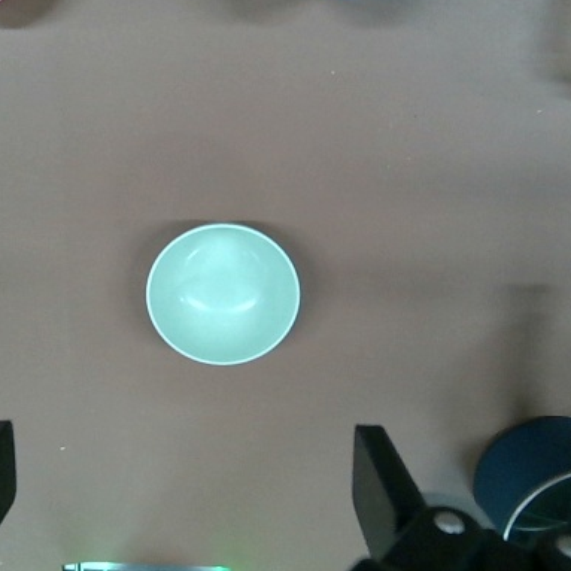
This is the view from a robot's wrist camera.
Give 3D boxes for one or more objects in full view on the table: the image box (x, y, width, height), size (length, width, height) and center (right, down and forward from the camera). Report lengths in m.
mint green bowl: [146, 224, 154, 141]; [0.135, 0.120, 0.048]; [-0.059, 0.006, 0.544] m

